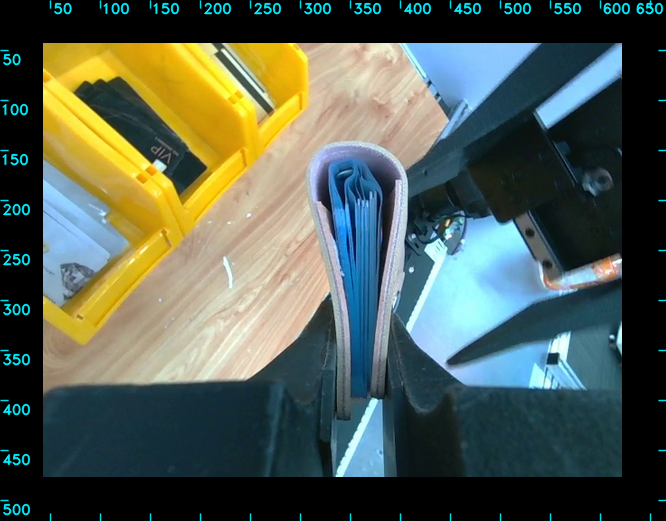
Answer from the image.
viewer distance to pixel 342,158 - 0.106 metres
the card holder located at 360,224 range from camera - 0.103 metres
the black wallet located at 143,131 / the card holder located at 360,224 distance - 0.361 metres
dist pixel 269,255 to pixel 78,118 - 0.218 metres
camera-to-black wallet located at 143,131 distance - 0.390 metres
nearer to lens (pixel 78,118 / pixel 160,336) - pixel 78,118
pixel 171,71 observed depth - 0.380 metres
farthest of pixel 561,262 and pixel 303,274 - pixel 303,274
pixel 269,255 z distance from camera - 0.461 metres
